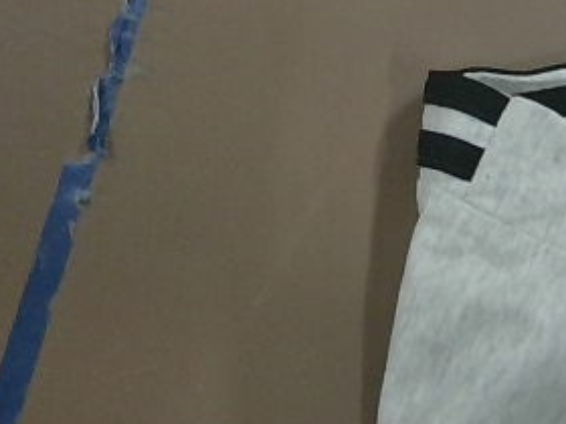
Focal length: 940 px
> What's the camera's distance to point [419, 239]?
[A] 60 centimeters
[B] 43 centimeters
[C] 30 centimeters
C
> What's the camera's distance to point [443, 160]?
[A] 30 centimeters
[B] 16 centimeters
A
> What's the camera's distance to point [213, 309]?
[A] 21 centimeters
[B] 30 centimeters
B
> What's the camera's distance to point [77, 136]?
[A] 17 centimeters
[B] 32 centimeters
B
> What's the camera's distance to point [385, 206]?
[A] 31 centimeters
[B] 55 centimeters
A
